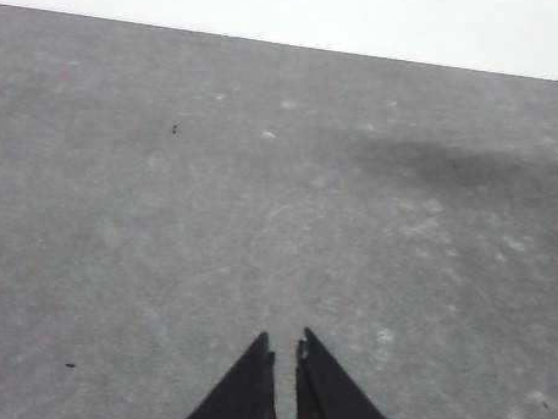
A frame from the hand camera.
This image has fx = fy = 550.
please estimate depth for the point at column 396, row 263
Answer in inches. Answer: 13.6
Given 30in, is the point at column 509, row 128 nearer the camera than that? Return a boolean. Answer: True
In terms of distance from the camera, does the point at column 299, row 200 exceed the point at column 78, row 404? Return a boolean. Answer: True
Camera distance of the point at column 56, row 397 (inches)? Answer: 9.2
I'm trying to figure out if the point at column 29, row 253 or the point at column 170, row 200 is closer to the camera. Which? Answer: point at column 29, row 253
